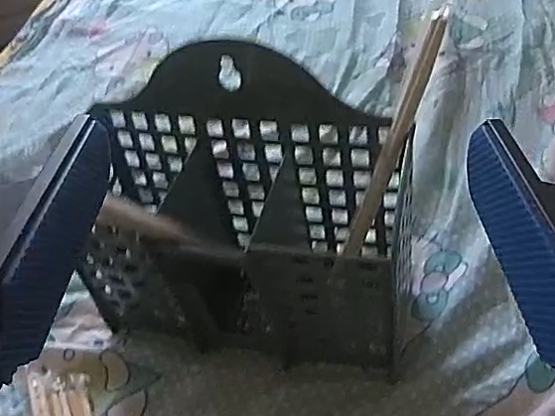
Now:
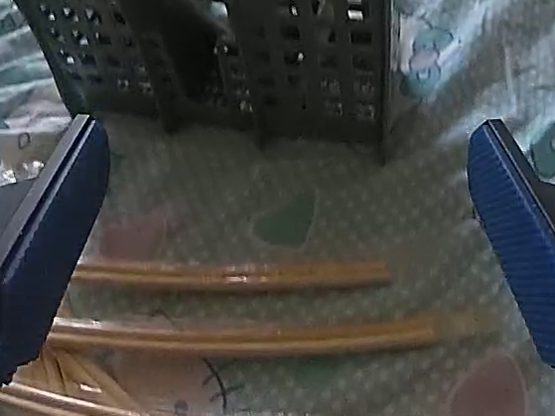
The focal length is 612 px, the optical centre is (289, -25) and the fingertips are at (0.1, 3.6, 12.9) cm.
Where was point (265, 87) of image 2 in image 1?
[287, 317]
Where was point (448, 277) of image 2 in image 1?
out of view
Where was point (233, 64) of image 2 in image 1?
[257, 306]
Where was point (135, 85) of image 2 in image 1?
[169, 315]
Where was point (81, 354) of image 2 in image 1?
out of view
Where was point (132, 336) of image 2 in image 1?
out of view
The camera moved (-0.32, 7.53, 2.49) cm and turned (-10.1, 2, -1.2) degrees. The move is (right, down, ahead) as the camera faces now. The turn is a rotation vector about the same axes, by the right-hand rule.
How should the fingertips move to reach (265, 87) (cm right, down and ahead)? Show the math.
Same point in image 1: (287, 317)
Lens distortion: too large to triangulate
Estimated depth ~ 26.5 cm
Right of the camera = (x - centre x) * depth / focal length = (265 - 289) * 26.5 / 612 = -1.0 cm
Down from the camera = (y - centre y) * depth / focal length = (87 - (-25)) * 26.5 / 612 = 4.8 cm
From the fingertips = (right, down, depth) - fingertips = (-1.0, 4.8, 26.5) - (0.1, 3.6, 12.9) = (-1.1, 1.2, 13.6) cm
Would closing now pinch that exact spot? no
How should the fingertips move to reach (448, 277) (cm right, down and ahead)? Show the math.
Same point in image 1: out of view, so can't triangulate
Estimated depth ~ 21.3 cm
Right of the camera ~ 6.3 cm
Down from the camera ~ 11.8 cm
From the fingertips = (right, down, depth) - fingertips = (6.3, 11.8, 21.3) - (0.1, 3.6, 12.9) = (6.2, 8.2, 8.4) cm
Would closing now pinch that exact spot? no
